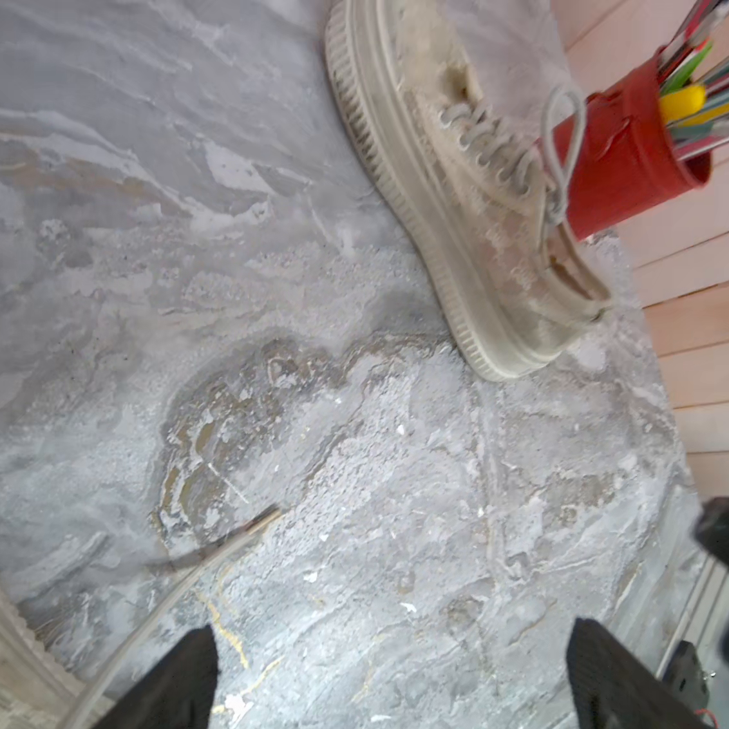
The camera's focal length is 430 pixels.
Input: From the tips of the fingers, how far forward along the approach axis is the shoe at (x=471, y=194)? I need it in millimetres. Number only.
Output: 210
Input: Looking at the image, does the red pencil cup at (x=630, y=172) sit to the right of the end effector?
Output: Yep.
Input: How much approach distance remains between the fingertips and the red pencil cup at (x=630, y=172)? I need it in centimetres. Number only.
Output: 27.7
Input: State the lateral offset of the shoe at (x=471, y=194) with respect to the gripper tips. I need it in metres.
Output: 0.045 right
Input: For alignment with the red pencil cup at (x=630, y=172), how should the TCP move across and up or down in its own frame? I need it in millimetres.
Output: 168 right, 82 up
